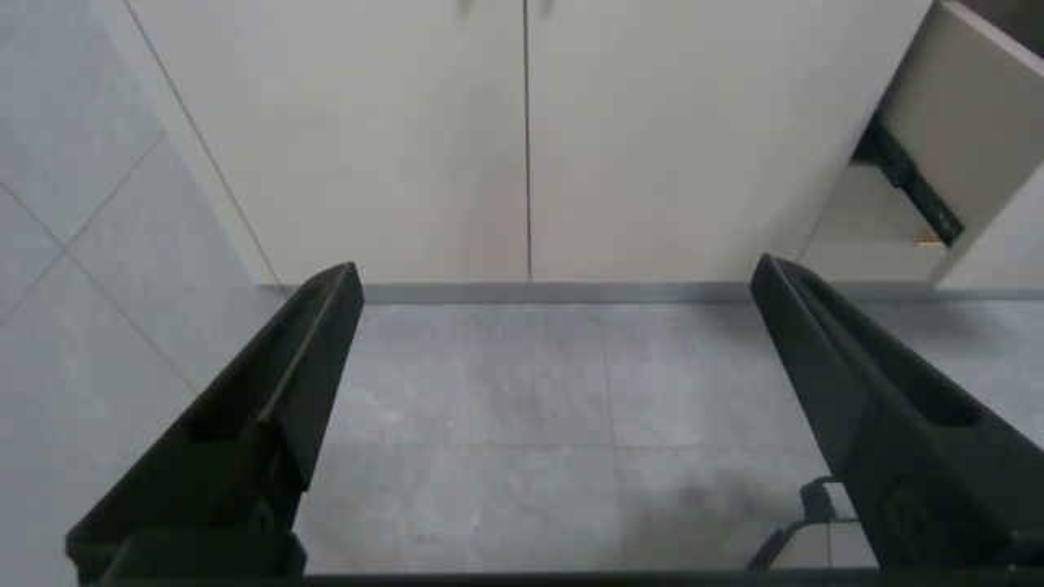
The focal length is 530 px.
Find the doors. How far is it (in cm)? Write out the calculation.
Pixel: (516, 131)
Endpoints: (204, 141), (855, 141)
Span in pixels = 855 - 204 = 651 px
Actual span ≈ 82.7 cm
Depth = focal length × actual span / span in pixels = 530 × 82.7 / 651 = 67.3 cm
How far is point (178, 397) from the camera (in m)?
0.686
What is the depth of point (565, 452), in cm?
82.2
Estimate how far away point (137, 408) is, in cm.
61.7
